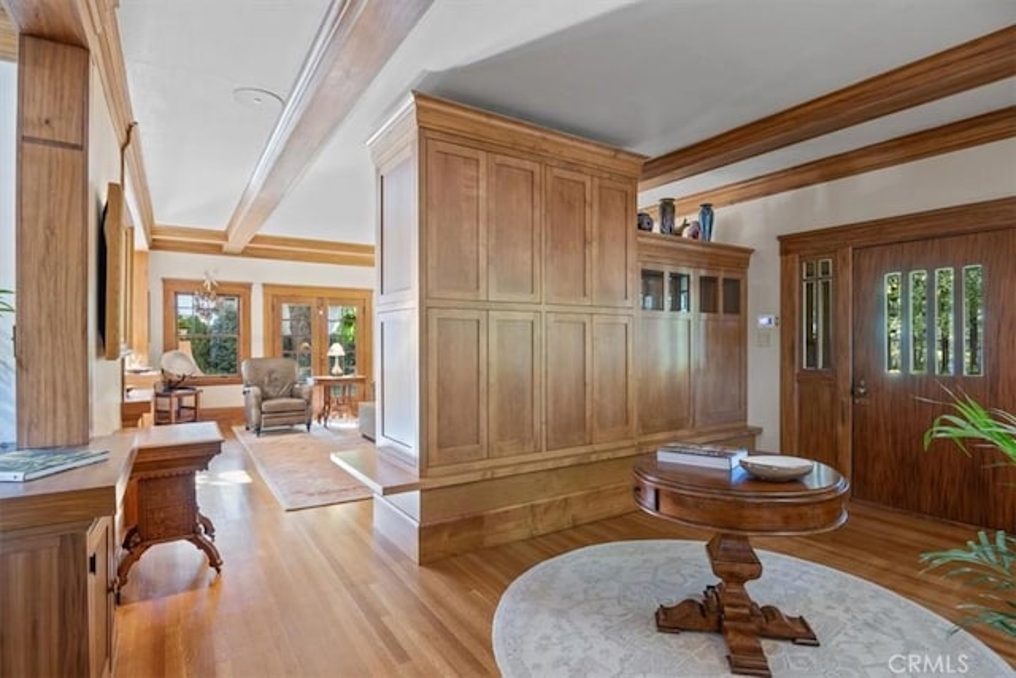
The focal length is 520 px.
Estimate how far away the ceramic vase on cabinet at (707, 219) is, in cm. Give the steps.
Edge pixels: (706, 202), (706, 241)
True size ≈ 34.8 cm
Apparent size = 241 − 202 = 39 px
Distance = focal length × true size / apparent size = 520 × 34.8 / 39 = 464.0 cm
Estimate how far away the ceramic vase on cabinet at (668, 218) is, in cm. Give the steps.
Edge pixels: (667, 198), (667, 234)
True size ≈ 31.4 cm
Apparent size = 234 − 198 = 36 px
Distance = focal length × true size / apparent size = 520 × 31.4 / 36 = 453.6 cm
